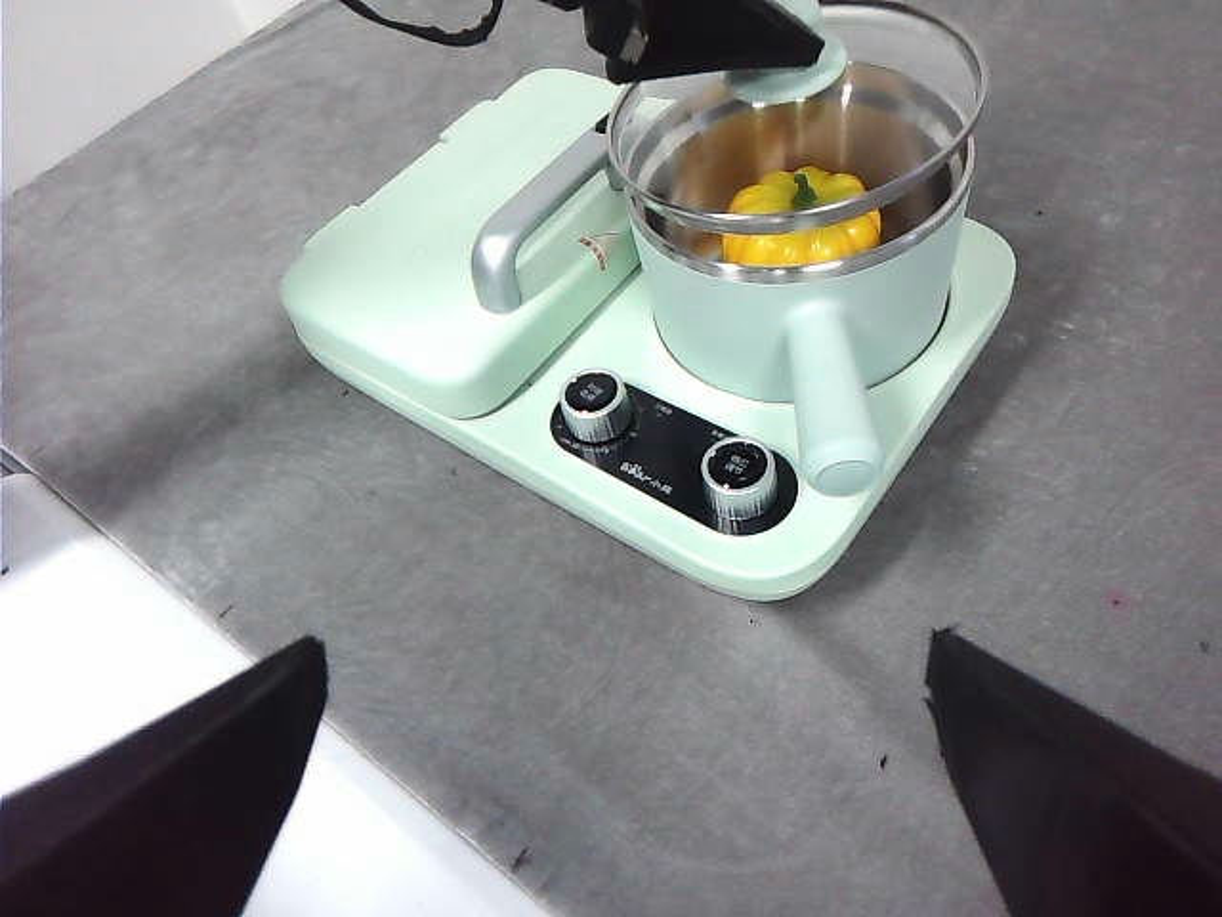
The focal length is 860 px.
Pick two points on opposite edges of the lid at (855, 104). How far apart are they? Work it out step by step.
True size ≈ 15.7 cm
Edges: (634, 197), (978, 54)
Apparent size = √((978 − 634)² + (197 − 54)²) = 373 px
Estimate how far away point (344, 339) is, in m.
0.467
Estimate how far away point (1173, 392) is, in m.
0.452
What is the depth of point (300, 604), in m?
0.466
